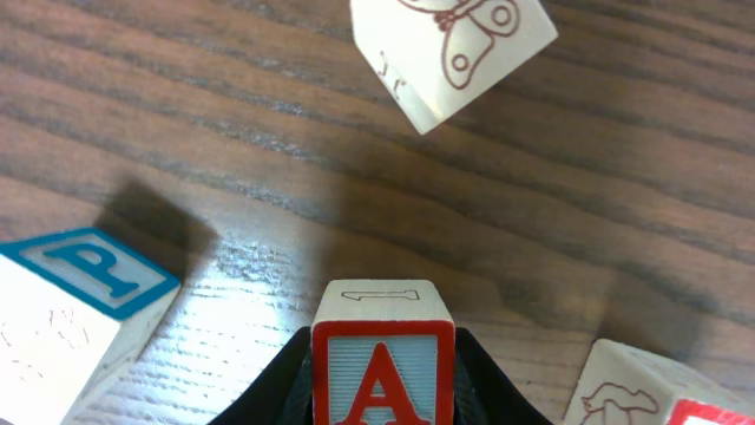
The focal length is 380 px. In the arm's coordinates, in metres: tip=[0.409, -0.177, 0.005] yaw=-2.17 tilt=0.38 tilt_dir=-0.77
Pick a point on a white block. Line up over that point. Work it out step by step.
White block: pixel (638, 388)
Where the gripper would land: (376, 348)
Offset right in the picture ≈ 0.062 m
Offset up in the picture ≈ -0.008 m
Picture right, in the arm's axes = (cos(yaw), sin(yaw)) = (cos(-2.17), sin(-2.17)) = (-0.564, -0.826)
Picture up, in the arm's axes = (-sin(yaw), cos(yaw)) = (0.826, -0.564)
Move = offset right × picture right + offset up × picture up = 0.062 × (-0.564, -0.826) + (-0.008) × (0.826, -0.564) = (-0.042, -0.047) m
New position = tip + move = (0.409, -0.177) + (-0.042, -0.047) = (0.367, -0.224) m
Distance to move = √((-0.042)² + (-0.047)²) = 0.063 m
Lined up already (within 0.02 m)? 0.063 ≥ 0.02, so no
